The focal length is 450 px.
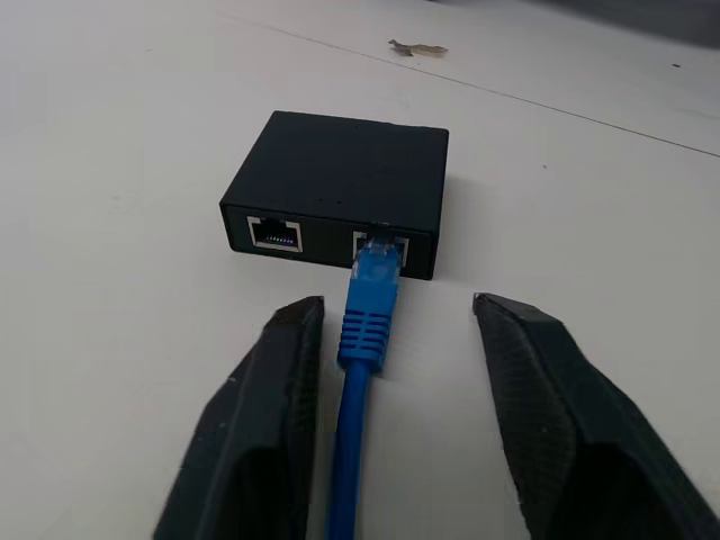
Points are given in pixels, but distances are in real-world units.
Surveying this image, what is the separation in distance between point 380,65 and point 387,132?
9.0 cm

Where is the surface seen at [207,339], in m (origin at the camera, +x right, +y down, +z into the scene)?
(-0.034, 0.016, 0.102)

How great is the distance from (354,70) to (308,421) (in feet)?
0.551

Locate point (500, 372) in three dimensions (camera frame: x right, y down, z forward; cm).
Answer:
(2.9, 2.1, 8.9)

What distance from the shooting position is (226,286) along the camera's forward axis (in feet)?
0.370

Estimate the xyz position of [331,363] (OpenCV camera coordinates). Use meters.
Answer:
(-0.005, 0.021, 0.097)

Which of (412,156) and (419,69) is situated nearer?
(412,156)

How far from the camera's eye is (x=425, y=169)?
118 millimetres

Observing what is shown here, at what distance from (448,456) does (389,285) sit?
37 mm

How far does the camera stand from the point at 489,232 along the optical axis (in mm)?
127

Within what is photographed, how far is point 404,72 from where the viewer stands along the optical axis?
198mm

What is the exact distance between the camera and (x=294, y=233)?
0.112 meters

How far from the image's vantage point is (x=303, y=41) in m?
0.217

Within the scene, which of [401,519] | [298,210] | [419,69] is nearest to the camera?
[401,519]

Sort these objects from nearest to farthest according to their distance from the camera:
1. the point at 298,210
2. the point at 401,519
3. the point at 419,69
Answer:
1. the point at 401,519
2. the point at 298,210
3. the point at 419,69

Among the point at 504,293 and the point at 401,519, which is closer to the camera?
the point at 401,519

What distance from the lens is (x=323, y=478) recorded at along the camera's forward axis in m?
0.086

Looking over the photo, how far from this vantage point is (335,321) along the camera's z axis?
0.347 ft

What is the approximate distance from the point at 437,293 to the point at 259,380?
2.33 inches

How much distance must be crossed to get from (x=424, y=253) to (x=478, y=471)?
5.0 centimetres

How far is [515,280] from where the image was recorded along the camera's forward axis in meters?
0.116

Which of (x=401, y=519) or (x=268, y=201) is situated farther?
(x=268, y=201)
